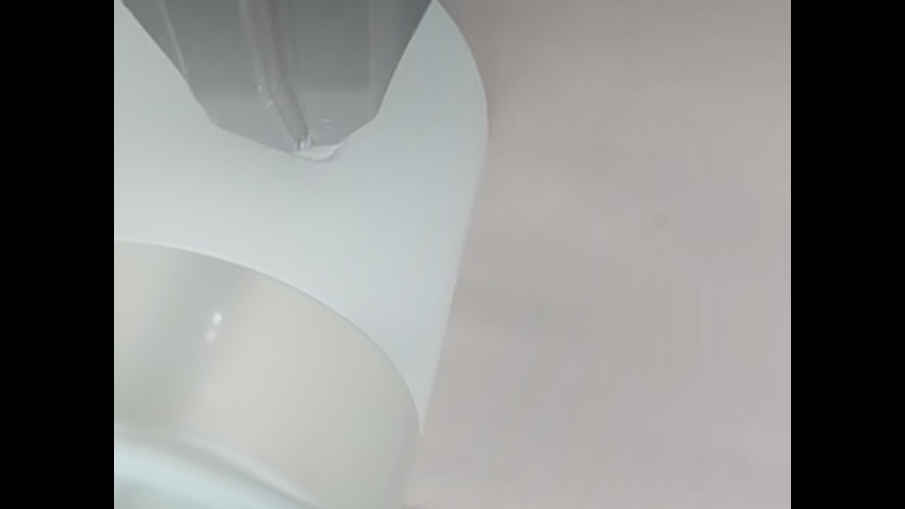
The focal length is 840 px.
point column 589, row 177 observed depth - 0.16 m
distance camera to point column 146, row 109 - 0.10 m
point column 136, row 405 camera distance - 0.08 m
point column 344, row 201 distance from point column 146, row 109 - 0.03 m
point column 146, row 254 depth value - 0.09 m
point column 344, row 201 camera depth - 0.10 m
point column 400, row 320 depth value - 0.11 m
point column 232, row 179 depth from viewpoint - 0.10 m
